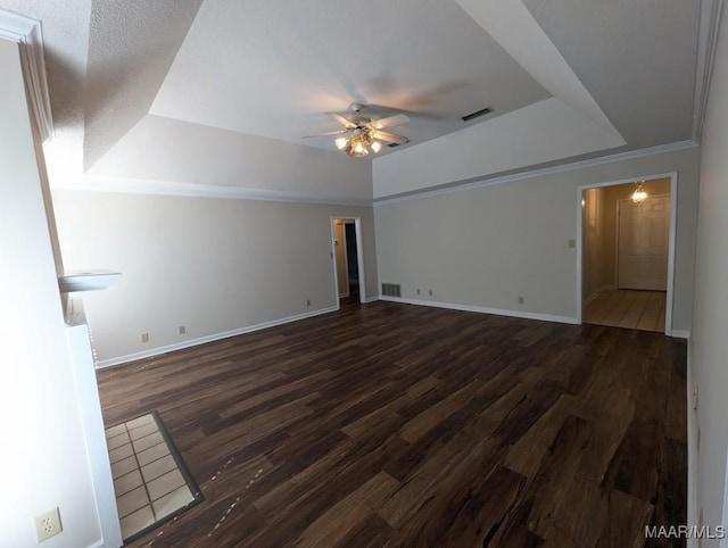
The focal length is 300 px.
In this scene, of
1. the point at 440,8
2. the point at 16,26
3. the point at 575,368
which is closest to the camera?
the point at 16,26

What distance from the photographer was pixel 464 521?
1484 mm

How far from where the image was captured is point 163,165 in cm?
366

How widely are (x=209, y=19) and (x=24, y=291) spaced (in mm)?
2057

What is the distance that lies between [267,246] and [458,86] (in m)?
3.72

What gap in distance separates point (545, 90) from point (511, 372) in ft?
10.5

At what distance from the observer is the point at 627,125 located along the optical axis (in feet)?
9.35

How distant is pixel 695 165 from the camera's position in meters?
3.44

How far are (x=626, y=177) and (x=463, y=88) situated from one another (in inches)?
100

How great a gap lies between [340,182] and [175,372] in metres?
3.93

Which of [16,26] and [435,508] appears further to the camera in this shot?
[435,508]

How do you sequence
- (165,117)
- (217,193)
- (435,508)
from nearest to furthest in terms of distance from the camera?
1. (435,508)
2. (165,117)
3. (217,193)

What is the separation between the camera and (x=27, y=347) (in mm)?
1254

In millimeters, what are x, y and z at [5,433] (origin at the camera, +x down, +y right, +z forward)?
(640, -1437, 1204)

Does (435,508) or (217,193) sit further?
(217,193)

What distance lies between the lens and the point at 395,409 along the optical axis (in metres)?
2.47

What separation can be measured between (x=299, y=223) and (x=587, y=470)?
5.13 metres

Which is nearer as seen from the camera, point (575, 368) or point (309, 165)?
point (575, 368)

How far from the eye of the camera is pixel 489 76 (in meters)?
3.05

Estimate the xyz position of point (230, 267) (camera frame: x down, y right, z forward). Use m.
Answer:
(-0.10, -2.17, 4.88)

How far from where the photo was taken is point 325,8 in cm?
203

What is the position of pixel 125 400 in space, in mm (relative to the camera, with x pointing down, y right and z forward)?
(1245, -2340, 2953)

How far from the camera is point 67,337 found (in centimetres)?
134
